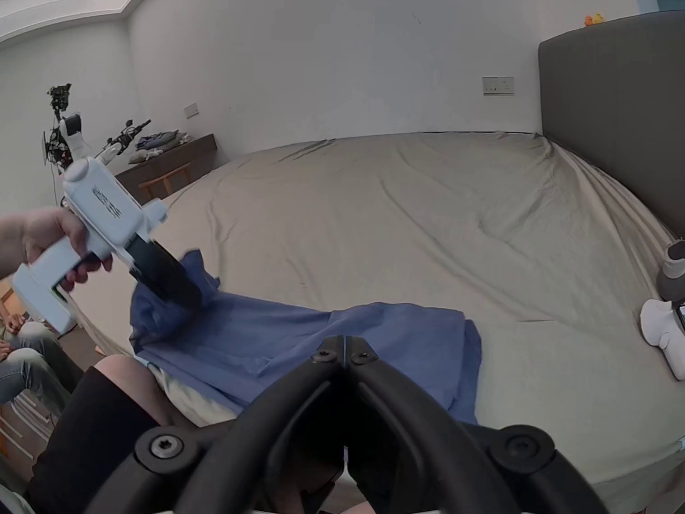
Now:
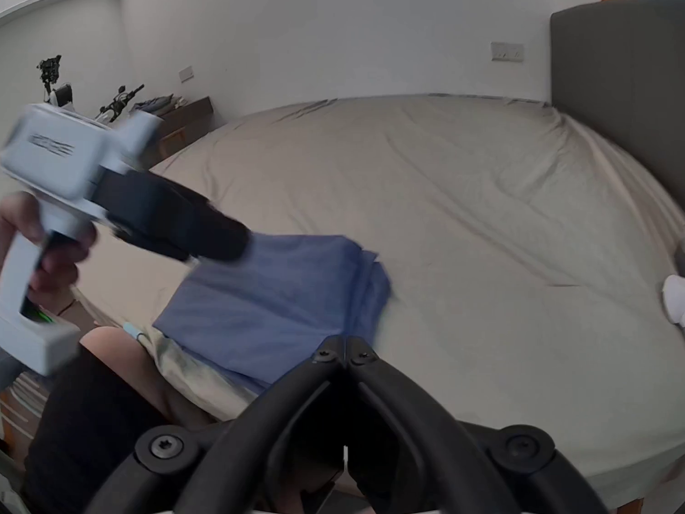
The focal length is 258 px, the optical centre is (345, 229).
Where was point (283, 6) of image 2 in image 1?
[284, 47]
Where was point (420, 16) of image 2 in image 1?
[413, 56]
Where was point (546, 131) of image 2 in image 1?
[534, 164]
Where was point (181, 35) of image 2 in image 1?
[186, 72]
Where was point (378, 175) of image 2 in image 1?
[369, 220]
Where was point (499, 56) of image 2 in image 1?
[490, 90]
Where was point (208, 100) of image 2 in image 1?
[212, 137]
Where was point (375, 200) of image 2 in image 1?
[365, 245]
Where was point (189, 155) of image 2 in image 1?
[193, 193]
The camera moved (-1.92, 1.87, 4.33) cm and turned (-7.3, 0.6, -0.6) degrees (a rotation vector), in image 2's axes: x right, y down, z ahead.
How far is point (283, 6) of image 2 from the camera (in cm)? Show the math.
Same point in image 1: (284, 47)
Lens distortion: too large to triangulate
Estimated depth ≈ 111.2 cm
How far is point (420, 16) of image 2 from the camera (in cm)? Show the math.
Same point in image 1: (413, 56)
Lens distortion: too large to triangulate
Estimated depth ≈ 98.4 cm
